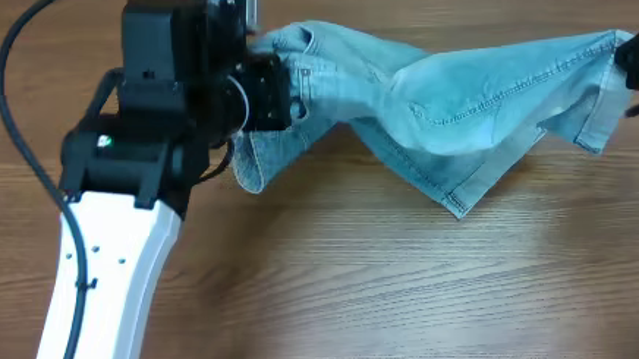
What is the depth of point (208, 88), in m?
0.550
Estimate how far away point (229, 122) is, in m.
0.561
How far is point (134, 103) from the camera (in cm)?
49.1
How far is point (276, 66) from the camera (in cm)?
59.0
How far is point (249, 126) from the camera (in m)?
0.617
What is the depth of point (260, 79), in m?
0.596
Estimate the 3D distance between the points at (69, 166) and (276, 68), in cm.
20.4
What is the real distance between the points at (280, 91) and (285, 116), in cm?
2.3
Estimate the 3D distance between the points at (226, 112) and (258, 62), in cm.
6.2
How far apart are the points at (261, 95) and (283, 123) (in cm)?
3.2
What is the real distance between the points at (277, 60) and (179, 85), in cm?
12.7
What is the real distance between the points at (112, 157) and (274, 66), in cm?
18.6
